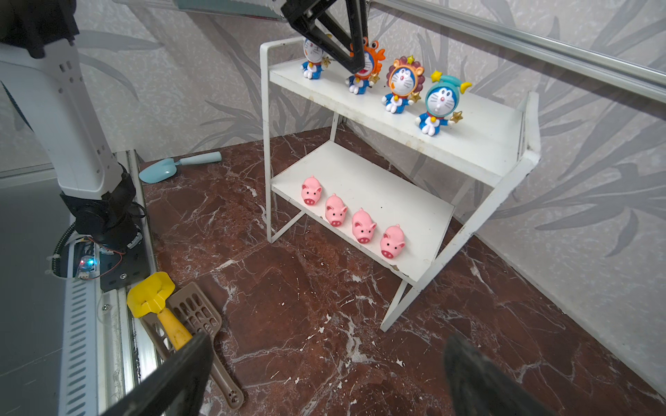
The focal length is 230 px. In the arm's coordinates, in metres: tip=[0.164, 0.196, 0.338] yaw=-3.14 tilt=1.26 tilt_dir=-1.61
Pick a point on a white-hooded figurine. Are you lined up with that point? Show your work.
White-hooded figurine: at (312, 54)
Going straight down, the gripper lands: below the image
Gap right in the image ≈ -0.015 m
Gap up in the image ≈ 0.276 m
Image right, in the arm's axes = (cos(yaw), sin(yaw)) = (cos(-3.14), sin(-3.14)) = (-1.000, -0.002)
Image up, in the arm's axes = (-sin(yaw), cos(yaw)) = (0.002, -1.000)
Move = gap right · image right + gap up · image up = -0.015 · (-1.000, -0.002) + 0.276 · (0.002, -1.000) = (0.016, -0.276) m
New position = tip + move = (0.164, 0.196) + (0.016, -0.276) = (0.180, -0.080) m
Distance to move = √(0.016² + (-0.276)²) = 0.276 m
Lined up (within 0.02 m)? 0.276 ≥ 0.02, so no
